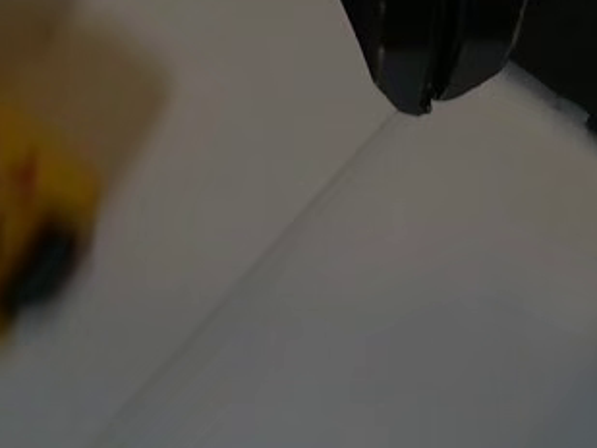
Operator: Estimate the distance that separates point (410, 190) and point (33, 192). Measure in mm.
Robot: 306
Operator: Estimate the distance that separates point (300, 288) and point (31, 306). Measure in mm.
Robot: 232
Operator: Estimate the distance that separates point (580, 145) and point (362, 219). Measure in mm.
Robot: 193
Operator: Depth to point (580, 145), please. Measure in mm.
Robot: 623
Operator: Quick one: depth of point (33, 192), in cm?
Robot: 61.9
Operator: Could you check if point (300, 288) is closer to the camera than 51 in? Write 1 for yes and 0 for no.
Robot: 1
